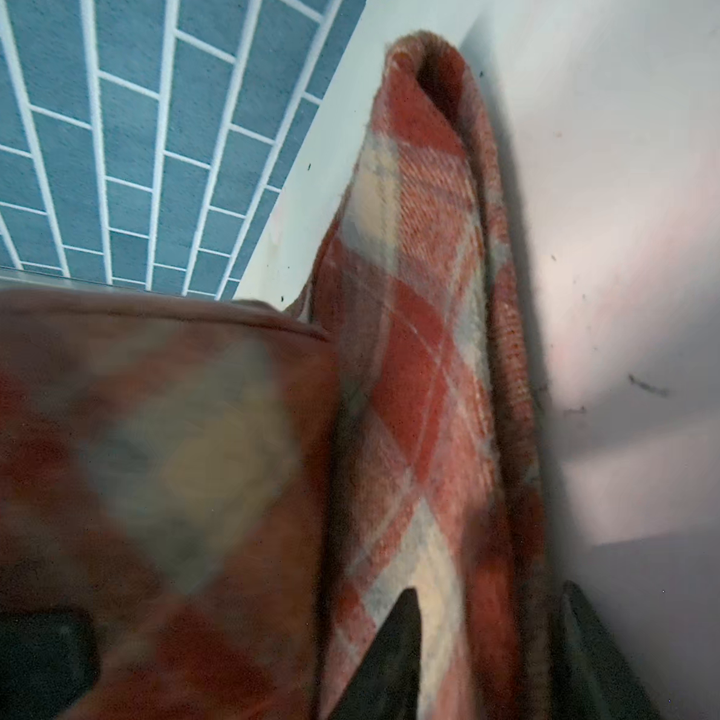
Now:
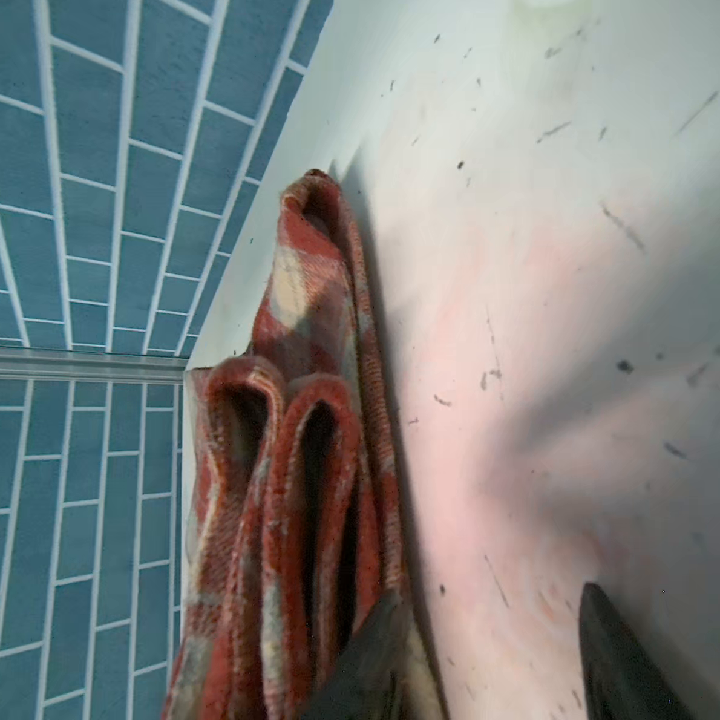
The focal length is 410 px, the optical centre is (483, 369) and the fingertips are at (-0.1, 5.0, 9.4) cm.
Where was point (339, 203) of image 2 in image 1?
[464, 81]
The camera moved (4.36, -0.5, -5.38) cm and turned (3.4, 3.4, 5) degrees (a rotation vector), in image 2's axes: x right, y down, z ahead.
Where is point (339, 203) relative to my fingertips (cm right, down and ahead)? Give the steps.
Same point in image 1: (464, 81)
Lens distortion: small
Without the rotation = (464, 81) rotated by (-3.4, -3.4, -5) degrees = (418, 118)
Disparity in y = 118 - 203 = -85 px
Pixels from centre = 118 - 369 = -251 px
Depth = (focal length × move down - pixels from centre × move ahead) / disparity = (410 × (-0.5) - (-251) × (-5.38)) / (-85) = (-205 - 1350.38) / (-85) = -1555.38 / (-85) = 18.3 cm
Right of the camera ≈ -6.5 cm
Down from the camera ≈ -7.0 cm
From the fingertips = (right, down, depth) - fingertips = (-6.5, -7.0, 18.3) - (-0.1, 5.0, 9.4) = (-6.4, -12.0, 8.9) cm
If I closed now, would that point be between the fingertips? no
